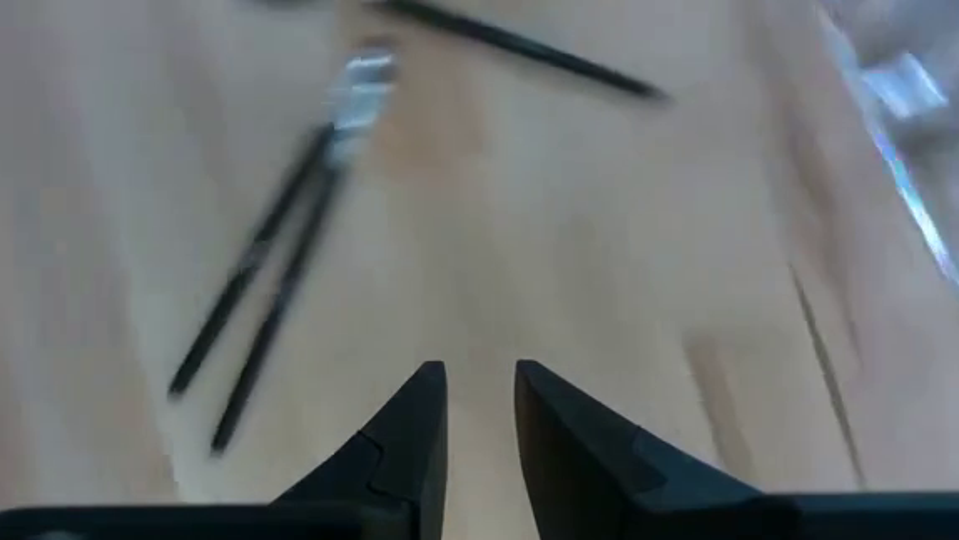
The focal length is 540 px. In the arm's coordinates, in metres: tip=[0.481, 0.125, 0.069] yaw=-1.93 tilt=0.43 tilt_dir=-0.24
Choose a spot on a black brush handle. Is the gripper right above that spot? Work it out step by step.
Black brush handle: at (253, 256)
Where the gripper would land: (482, 367)
Error right in the picture: about -0.076 m
Error up in the picture: about 0.037 m
Picture right, in the arm's axes = (cos(yaw), sin(yaw)) = (cos(-1.93), sin(-1.93)) = (-0.352, -0.936)
Picture up, in the arm's axes = (-sin(yaw), cos(yaw)) = (0.936, -0.352)
Move = error right * picture right + error up * picture up = -0.076 * (-0.352, -0.936) + 0.037 * (0.936, -0.352) = (0.061, 0.058) m
Target = tip + move = (0.481, 0.125) + (0.061, 0.058) = (0.542, 0.183) m
Length of the move = sqrt(0.061^2 + 0.058^2) = 0.084 m
Lined up (within 0.02 m)? 0.084 >= 0.02, so no
